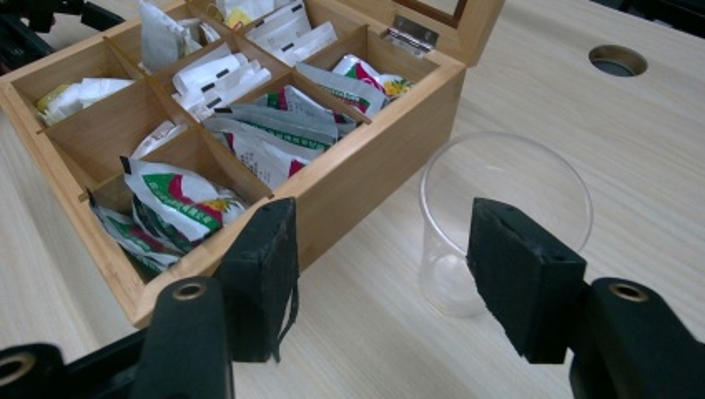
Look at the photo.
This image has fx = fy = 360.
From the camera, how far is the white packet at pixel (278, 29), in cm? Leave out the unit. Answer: 28.0
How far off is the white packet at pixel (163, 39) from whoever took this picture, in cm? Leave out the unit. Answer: 24.2
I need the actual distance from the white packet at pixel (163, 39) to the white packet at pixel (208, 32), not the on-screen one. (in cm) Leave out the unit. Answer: 4.5
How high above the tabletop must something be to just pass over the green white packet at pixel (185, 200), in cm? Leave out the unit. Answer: 8.2
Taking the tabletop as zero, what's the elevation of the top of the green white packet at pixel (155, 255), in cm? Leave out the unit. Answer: 7.4
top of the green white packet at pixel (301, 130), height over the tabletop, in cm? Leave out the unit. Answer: 8.1
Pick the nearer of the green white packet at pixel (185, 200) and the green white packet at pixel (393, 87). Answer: green white packet at pixel (185, 200)
